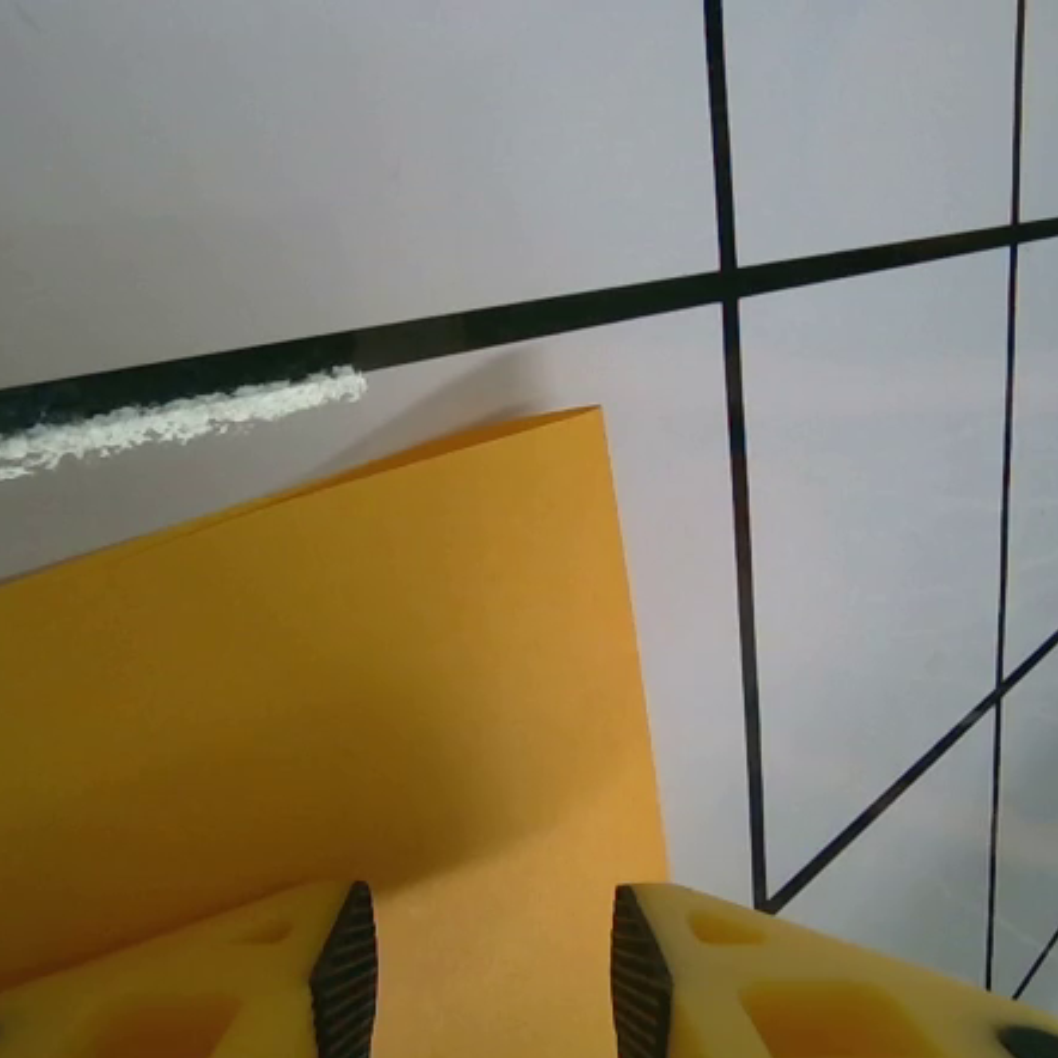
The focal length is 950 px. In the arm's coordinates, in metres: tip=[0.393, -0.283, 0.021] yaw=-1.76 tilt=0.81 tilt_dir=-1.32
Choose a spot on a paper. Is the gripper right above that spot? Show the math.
Paper: at (369, 671)
Going straight down, the gripper lands at: (440, 897)
Error right in the picture ≈ -0.008 m
Error up in the picture ≈ 0.026 m
Picture right, in the arm's axes = (cos(yaw), sin(yaw)) = (cos(-1.76), sin(-1.76)) = (-0.188, -0.982)
Picture up, in the arm's axes = (-sin(yaw), cos(yaw)) = (0.982, -0.188)
Move = error right × picture right + error up × picture up = -0.008 × (-0.188, -0.982) + 0.026 × (0.982, -0.188) = (0.027, 0.003) m
Goal = tip + move = (0.393, -0.283) + (0.027, 0.003) = (0.420, -0.280) m
Distance to move = √(0.027² + 0.003²) = 0.027 m
Lined up (within 0.02 m)? 0.027 ≥ 0.02, so no
